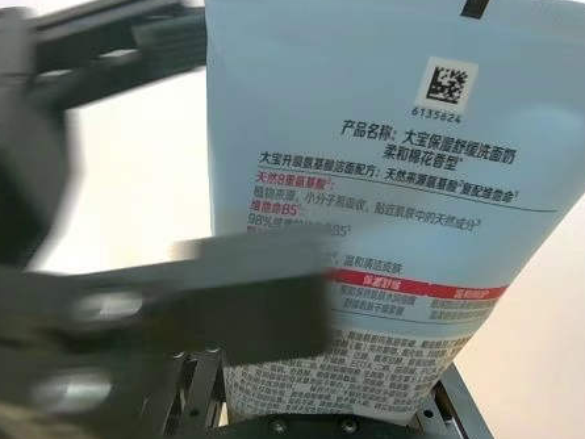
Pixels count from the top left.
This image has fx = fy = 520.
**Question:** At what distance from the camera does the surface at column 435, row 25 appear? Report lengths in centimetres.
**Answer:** 7.4 centimetres

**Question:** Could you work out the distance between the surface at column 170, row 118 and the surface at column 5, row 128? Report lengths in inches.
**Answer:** 12.8 inches

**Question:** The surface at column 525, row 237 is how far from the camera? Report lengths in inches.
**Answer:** 3.7 inches

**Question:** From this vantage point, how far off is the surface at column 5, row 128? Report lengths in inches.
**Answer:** 3.3 inches

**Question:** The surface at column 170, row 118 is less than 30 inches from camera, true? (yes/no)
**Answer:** yes

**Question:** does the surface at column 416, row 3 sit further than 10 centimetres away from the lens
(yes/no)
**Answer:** no

